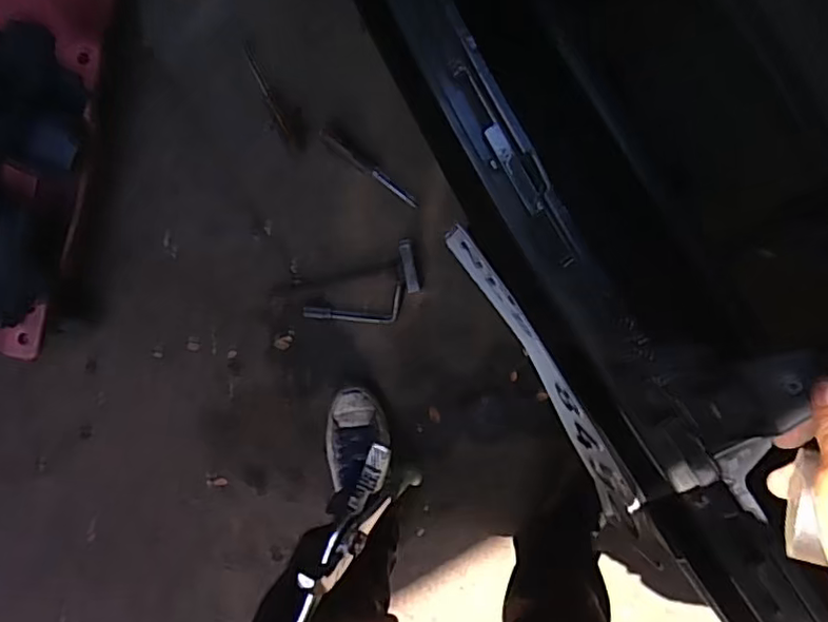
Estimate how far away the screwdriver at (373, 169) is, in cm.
107.6
